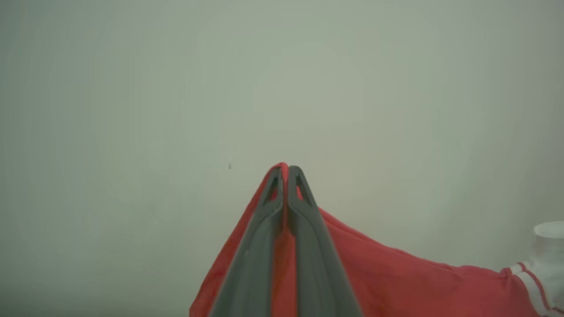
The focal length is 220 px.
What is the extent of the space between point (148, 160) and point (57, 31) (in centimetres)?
20.5

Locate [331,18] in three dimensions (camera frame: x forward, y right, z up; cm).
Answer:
(36.5, 8.6, 25.8)

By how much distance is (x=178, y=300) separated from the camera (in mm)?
397

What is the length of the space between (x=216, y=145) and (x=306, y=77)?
0.197 m

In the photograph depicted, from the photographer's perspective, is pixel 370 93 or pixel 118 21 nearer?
pixel 118 21

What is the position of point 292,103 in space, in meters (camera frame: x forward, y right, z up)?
(0.385, 0.019, 0.115)

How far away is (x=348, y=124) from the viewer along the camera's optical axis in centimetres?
42.6

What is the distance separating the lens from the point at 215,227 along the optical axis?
15.19 inches

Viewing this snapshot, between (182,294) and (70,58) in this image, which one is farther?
(182,294)

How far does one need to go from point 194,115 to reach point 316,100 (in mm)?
213

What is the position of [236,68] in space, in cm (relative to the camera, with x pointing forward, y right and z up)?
(34.9, -7.4, 16.1)

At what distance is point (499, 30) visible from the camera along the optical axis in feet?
1.429

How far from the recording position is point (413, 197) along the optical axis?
51.6 centimetres

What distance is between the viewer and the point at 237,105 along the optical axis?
0.357m

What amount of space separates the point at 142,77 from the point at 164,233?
9.80 inches

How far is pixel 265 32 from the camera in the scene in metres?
0.347

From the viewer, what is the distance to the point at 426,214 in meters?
0.533

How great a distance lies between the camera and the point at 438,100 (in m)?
0.452

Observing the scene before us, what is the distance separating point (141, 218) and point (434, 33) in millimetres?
643

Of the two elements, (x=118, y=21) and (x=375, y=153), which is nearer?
(x=118, y=21)

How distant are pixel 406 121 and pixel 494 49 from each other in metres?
0.268
